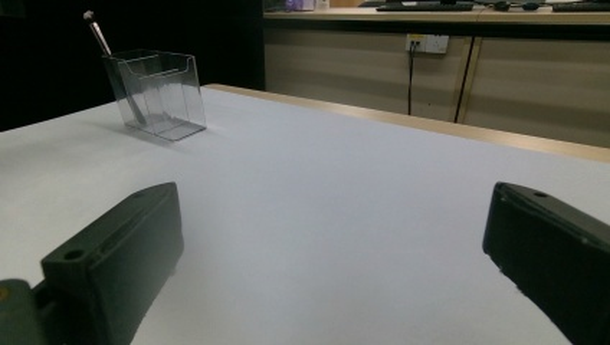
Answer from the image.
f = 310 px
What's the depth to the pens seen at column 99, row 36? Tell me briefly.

The distance from the camera to the pens seen at column 99, row 36 is 41.8 cm.

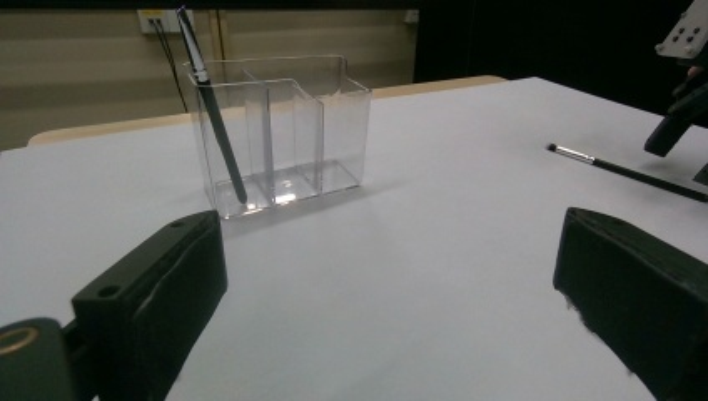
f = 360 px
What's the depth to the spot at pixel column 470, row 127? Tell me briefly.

The distance from the camera to the spot at pixel column 470, row 127 is 46.5 cm.

